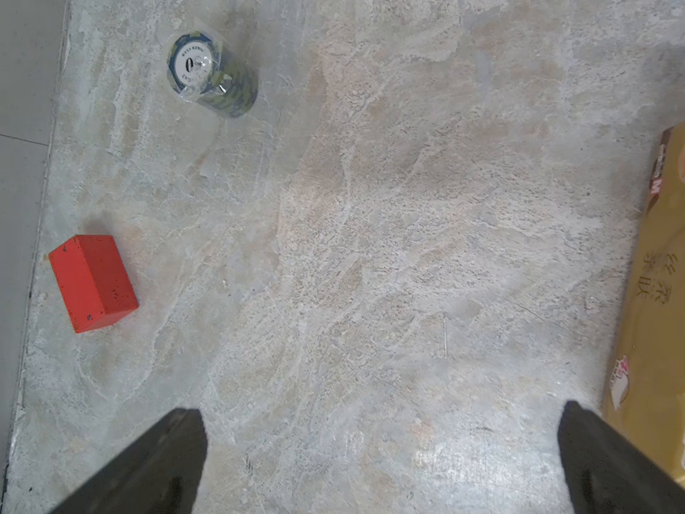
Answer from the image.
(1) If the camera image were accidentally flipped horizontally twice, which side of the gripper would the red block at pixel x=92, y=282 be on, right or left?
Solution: left
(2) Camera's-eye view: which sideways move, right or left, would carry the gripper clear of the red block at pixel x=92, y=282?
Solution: right
